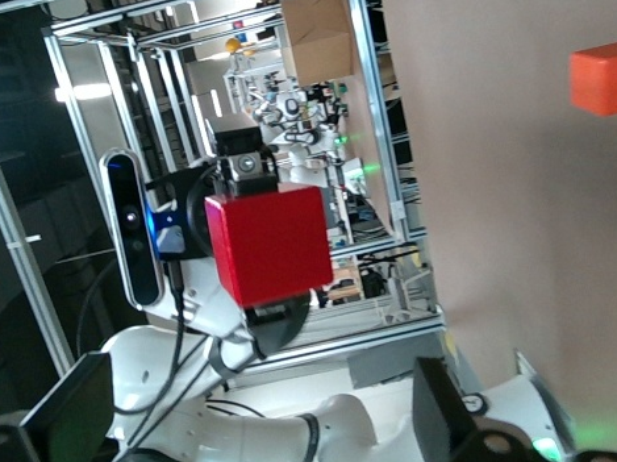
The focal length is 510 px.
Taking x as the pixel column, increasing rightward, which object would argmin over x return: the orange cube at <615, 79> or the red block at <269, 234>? The red block.
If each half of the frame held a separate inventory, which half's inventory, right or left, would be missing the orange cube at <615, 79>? Left.
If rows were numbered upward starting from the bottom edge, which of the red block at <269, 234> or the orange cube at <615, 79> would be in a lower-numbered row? The red block.
